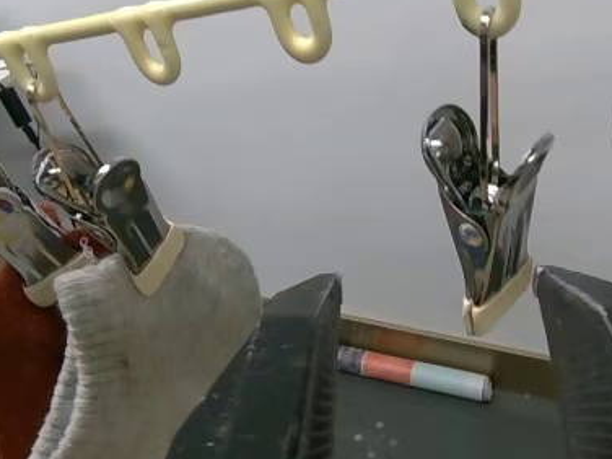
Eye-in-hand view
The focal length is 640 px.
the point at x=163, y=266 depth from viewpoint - 7.4 inches.
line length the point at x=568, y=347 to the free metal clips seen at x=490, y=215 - 2.4 inches.
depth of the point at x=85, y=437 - 7.0 inches.
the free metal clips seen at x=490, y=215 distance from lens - 5.6 inches.
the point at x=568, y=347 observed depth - 3.4 inches.
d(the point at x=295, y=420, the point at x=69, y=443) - 5.2 inches.
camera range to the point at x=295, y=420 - 2.6 inches.
